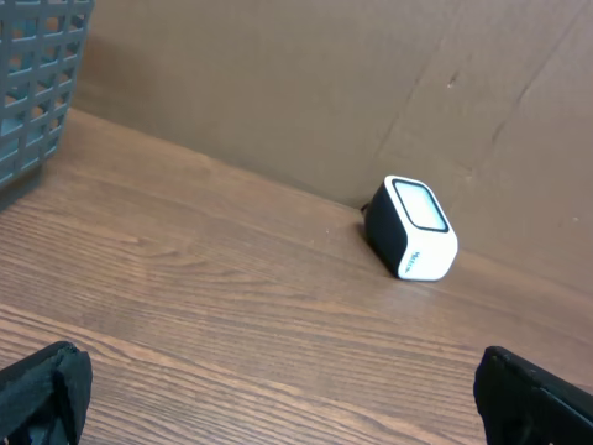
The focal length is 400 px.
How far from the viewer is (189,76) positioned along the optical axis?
57.0 centimetres

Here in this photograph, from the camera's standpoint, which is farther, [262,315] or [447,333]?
[447,333]

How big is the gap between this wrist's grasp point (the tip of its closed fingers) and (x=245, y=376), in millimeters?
223

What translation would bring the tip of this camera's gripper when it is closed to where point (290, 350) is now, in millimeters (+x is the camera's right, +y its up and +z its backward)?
(1, -74, -245)

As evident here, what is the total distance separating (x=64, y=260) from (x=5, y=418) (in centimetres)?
29.4

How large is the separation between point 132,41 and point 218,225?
1.006ft

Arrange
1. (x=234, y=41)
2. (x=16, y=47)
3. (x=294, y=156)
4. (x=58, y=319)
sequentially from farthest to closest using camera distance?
1. (x=294, y=156)
2. (x=234, y=41)
3. (x=58, y=319)
4. (x=16, y=47)

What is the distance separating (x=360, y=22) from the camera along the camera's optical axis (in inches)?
20.94

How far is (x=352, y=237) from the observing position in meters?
0.56

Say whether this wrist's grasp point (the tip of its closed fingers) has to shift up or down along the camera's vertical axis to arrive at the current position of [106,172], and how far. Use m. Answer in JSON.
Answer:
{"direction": "up", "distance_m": 0.093}

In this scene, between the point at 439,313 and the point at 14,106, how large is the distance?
46.5 cm

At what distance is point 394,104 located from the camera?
22.89 inches

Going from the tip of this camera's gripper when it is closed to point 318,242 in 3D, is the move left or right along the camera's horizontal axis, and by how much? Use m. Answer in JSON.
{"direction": "right", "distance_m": 0.033}

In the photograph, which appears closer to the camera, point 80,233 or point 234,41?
point 80,233

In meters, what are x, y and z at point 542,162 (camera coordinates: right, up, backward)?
(0.369, 0.090, -0.618)

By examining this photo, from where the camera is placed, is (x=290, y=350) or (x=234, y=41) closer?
(x=290, y=350)

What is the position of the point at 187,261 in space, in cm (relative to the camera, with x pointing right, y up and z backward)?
(-10.6, -3.8, -38.4)

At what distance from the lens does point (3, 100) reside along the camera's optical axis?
25.7 cm

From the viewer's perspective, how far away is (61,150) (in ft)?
1.52

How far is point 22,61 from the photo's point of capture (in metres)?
0.27

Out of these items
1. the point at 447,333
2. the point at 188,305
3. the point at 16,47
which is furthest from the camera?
the point at 447,333

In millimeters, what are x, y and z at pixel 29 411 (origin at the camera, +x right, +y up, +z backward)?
(-52, -36, -74)

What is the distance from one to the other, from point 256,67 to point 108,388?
1.494ft

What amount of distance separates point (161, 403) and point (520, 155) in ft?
1.95

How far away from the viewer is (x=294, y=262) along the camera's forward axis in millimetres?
454

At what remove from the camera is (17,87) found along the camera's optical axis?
0.27m

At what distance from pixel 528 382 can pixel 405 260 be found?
16.92 inches
